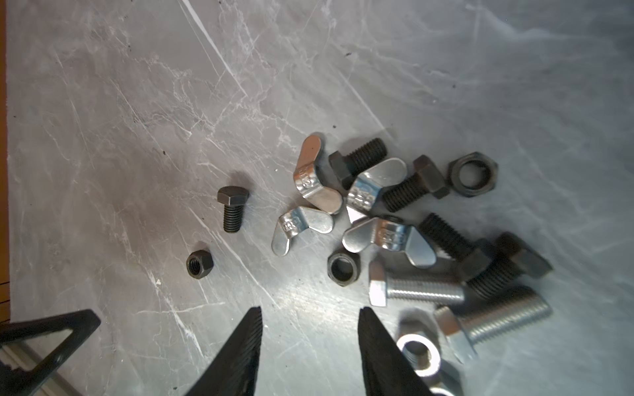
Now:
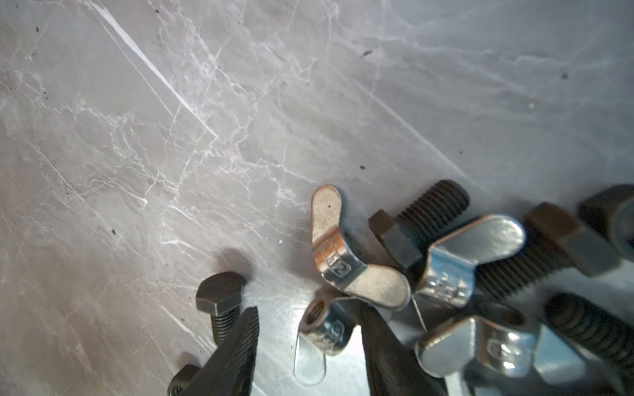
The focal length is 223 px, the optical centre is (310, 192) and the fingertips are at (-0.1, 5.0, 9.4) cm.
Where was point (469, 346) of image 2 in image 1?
[371, 235]
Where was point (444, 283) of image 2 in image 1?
[361, 194]
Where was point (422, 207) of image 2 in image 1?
[359, 151]
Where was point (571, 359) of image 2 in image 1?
[427, 249]
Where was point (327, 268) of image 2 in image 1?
[300, 183]
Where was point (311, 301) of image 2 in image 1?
[288, 209]
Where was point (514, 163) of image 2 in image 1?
[419, 135]
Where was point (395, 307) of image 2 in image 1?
[333, 213]
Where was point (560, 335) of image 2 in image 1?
[422, 234]
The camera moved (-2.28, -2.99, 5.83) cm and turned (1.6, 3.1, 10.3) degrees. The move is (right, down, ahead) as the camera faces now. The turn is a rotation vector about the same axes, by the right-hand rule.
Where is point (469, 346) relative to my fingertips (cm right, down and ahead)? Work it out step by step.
In image 1: (371, 235)
Lens distortion: small
Without the rotation = (371, 235) rotated by (-1.6, -3.1, -10.3) degrees = (366, 230)
Shift in y = 230 − 346 = -116 px
Pixels from centre = 230 − 192 = 38 px
Depth = (focal length × move down − pixels from centre × move ahead) ÷ shift = (223 × (-2.99) − 38 × 5.83) ÷ (-116) = (-666.77 − 221.54) ÷ (-116) = -888.31 ÷ (-116) = 7.7 cm
Right of the camera ≈ 5.5 cm
Down from the camera ≈ 5.0 cm
From the fingertips = (right, down, depth) − fingertips = (5.5, 5.0, 7.7) − (-0.1, 5.0, 9.4) = (5.6, 0.0, -1.7) cm
Would closing now pinch that exact spot? no
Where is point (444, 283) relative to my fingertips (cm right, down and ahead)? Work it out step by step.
In image 1: (361, 194)
Lens distortion: small
Without the rotation = (361, 194) rotated by (-1.6, -3.1, -10.3) degrees = (349, 192)
Shift in x = 349 − 444 = -95 px
Pixels from centre = 349 − 310 = 39 px
Depth = (focal length × move right − pixels from centre × move ahead) ÷ shift = (223 × (-2.28) − 39 × 5.83) ÷ (-95) = (-508.44 − 227.37) ÷ (-95) = -735.81 ÷ (-95) = 7.7 cm
Right of the camera ≈ 4.7 cm
Down from the camera ≈ 3.0 cm
From the fingertips = (right, down, depth) − fingertips = (4.7, 3.0, 7.7) − (-0.1, 5.0, 9.4) = (4.8, -2.0, -1.7) cm
Would closing now pinch that exact spot? no
